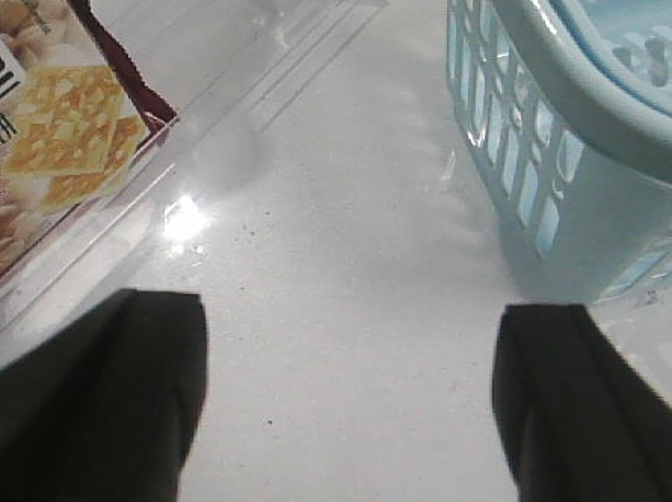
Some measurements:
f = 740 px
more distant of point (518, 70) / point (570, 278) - Point (570, 278).
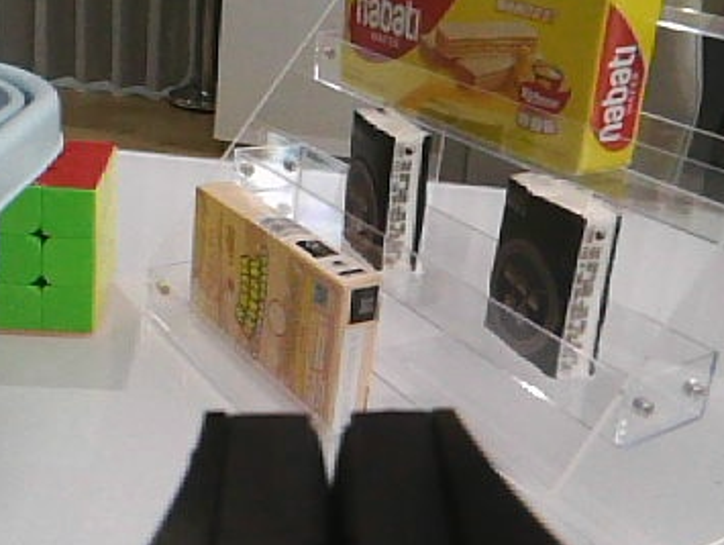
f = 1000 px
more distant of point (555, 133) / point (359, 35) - Point (359, 35).
